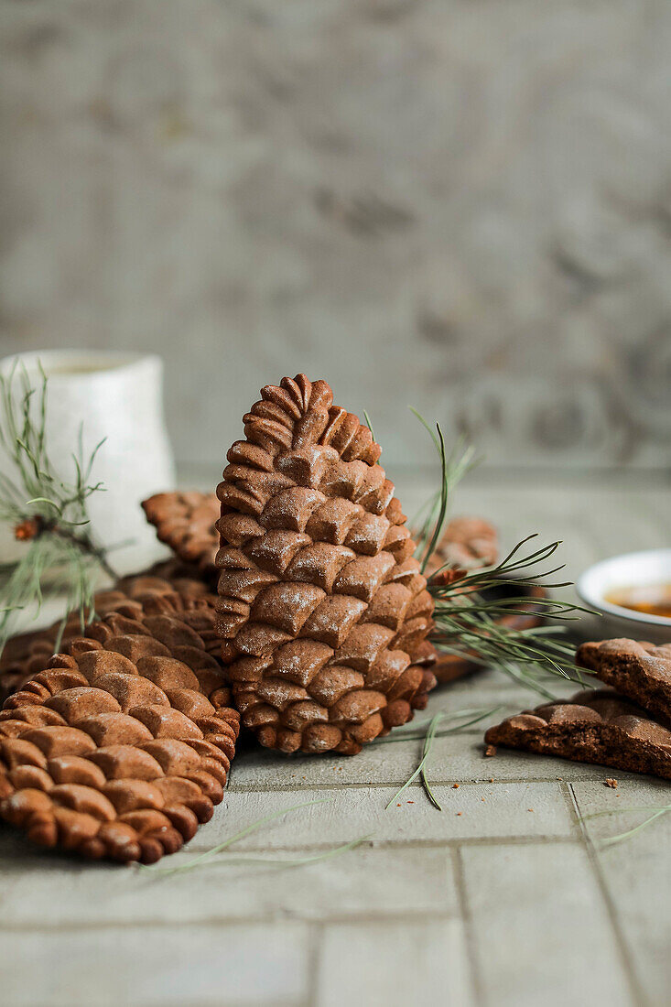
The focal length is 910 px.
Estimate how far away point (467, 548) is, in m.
0.509
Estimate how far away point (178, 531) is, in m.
0.448
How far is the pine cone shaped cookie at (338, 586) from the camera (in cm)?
35.1
